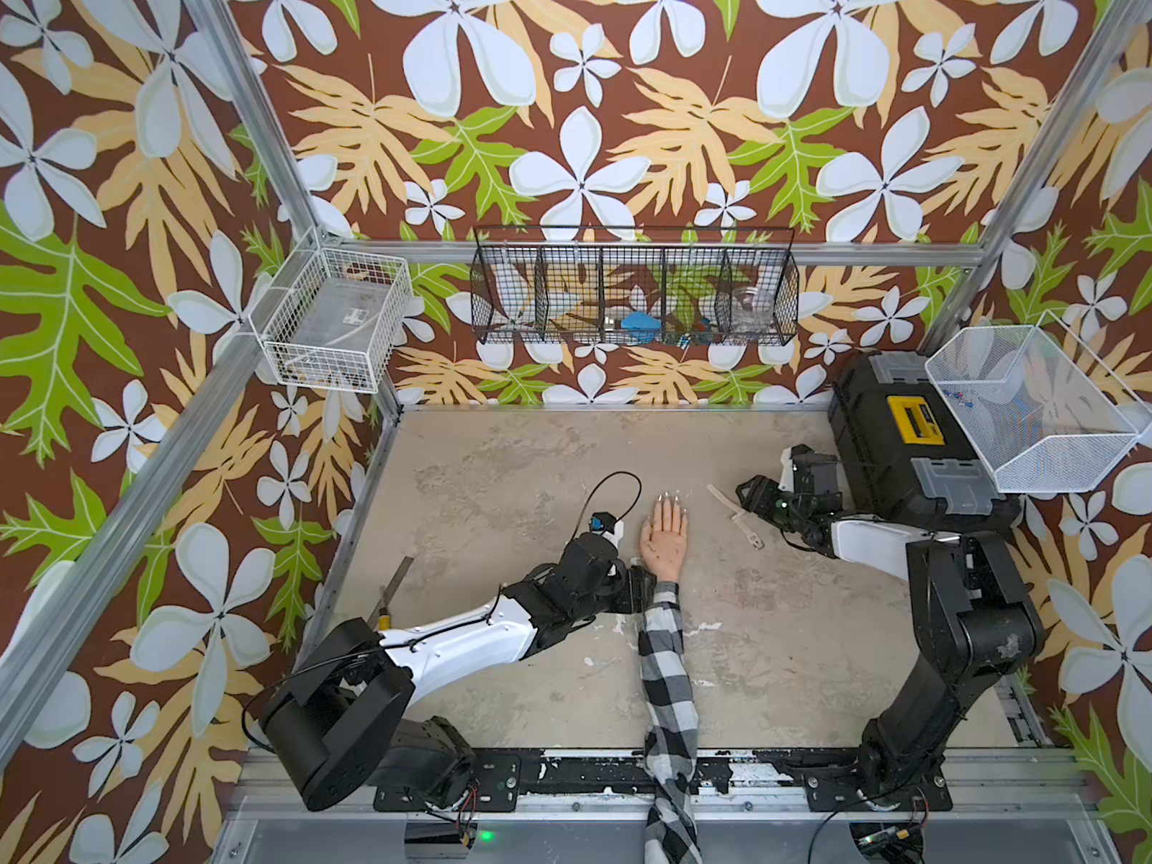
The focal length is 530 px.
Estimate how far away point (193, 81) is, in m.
0.685
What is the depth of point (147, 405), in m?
0.606
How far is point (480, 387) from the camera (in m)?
1.236
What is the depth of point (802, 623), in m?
0.919
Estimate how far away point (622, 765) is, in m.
0.779
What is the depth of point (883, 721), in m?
0.657
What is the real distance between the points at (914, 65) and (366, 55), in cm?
77.1
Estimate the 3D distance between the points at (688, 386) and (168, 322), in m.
0.928
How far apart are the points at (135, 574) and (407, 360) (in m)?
0.679
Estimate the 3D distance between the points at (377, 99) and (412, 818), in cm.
103.7
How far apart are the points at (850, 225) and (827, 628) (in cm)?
70.6
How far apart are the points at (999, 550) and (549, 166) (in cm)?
81.3
